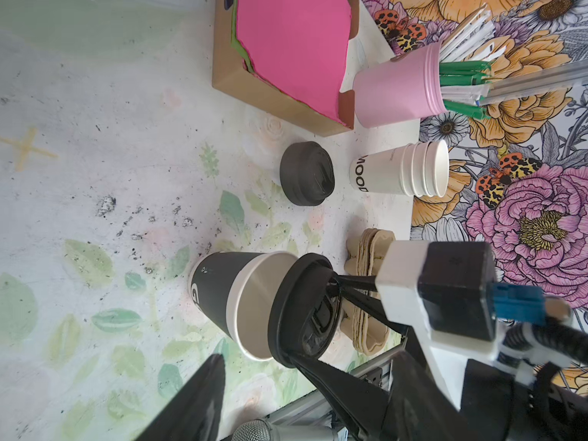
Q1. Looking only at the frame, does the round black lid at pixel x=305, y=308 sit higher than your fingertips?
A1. yep

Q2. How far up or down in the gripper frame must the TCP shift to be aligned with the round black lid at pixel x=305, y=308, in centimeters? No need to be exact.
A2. 5 cm down

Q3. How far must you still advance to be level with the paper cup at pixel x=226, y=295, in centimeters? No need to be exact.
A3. 10 cm

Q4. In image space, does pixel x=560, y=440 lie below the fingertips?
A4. yep

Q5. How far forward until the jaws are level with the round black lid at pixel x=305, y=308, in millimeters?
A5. 84 mm

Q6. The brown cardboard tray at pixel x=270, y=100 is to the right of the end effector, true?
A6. nope

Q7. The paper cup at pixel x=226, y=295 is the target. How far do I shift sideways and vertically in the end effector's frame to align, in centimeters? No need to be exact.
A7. 7 cm left / 6 cm down

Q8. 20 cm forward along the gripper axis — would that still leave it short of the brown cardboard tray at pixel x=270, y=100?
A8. yep

